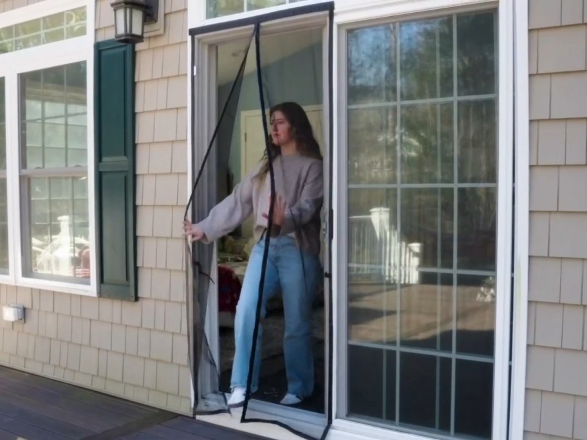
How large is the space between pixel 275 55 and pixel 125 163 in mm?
1054

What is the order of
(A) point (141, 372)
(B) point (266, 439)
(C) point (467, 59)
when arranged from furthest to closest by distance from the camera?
(A) point (141, 372)
(B) point (266, 439)
(C) point (467, 59)

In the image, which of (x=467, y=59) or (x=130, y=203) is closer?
(x=467, y=59)

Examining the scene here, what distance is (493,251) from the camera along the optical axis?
103 inches

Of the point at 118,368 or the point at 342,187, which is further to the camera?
the point at 118,368

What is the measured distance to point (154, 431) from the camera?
333cm

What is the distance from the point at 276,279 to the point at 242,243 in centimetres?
113

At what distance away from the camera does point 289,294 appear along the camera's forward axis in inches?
132

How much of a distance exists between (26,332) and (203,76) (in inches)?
87.0

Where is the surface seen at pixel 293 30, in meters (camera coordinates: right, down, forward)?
(0.00, -0.91, 3.18)

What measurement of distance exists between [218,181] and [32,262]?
1.63 metres

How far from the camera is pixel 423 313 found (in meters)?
2.77

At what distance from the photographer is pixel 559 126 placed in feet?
7.96

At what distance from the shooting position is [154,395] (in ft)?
12.2

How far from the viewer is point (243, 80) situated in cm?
351

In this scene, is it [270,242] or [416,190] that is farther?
[270,242]

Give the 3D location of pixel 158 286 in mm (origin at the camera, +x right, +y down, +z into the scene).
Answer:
(-741, 366, 3652)

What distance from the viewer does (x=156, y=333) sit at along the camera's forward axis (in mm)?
3682

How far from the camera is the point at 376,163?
2.88 metres

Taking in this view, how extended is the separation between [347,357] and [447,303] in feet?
1.76

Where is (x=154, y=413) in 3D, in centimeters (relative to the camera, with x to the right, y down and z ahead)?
(-76, 105, 362)

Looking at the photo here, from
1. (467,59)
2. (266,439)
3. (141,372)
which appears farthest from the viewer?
(141,372)

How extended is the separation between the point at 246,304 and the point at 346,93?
1137 millimetres
